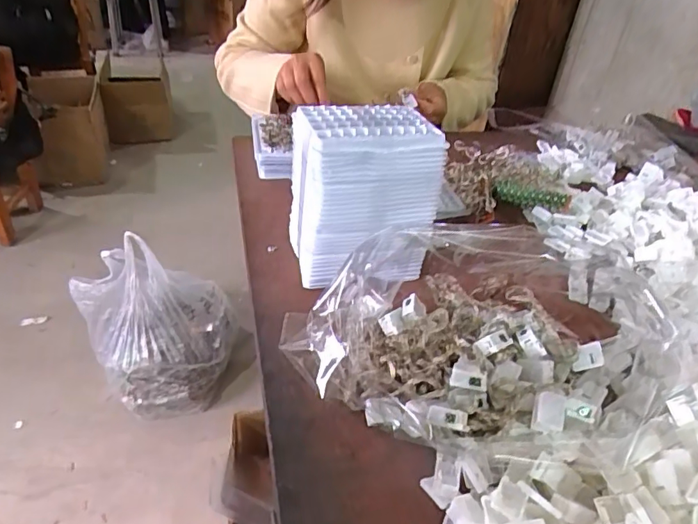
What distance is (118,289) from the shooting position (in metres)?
1.216

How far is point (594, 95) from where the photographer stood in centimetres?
122.5

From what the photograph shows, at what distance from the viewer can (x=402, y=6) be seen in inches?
33.95

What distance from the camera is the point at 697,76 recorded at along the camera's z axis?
102.4 cm

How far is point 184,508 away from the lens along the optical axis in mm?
1062

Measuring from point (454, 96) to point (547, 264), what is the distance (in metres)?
0.536

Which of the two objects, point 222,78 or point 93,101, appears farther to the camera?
point 93,101

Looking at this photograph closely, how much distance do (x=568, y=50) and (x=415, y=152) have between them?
109.6 centimetres

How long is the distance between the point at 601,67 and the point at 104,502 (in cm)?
146.4

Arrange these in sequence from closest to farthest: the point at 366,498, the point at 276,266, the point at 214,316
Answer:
1. the point at 366,498
2. the point at 276,266
3. the point at 214,316

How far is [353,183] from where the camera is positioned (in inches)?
18.55

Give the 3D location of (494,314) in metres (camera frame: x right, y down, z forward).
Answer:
(0.125, 0.045, 0.443)

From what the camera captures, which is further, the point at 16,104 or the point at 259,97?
the point at 16,104

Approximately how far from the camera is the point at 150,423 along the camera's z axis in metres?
1.201

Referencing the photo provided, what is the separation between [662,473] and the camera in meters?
0.332

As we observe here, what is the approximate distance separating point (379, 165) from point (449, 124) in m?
0.597

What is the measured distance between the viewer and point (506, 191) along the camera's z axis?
0.706 metres

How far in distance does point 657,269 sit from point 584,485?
1.078ft

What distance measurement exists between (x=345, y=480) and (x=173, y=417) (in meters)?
0.965

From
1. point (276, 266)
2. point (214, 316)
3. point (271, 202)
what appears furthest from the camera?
point (214, 316)

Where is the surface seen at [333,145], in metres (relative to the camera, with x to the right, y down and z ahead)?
(-0.014, -0.102, 0.447)

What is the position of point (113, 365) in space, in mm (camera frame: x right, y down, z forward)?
(-565, 248, 1232)

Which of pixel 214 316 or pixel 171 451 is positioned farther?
pixel 214 316
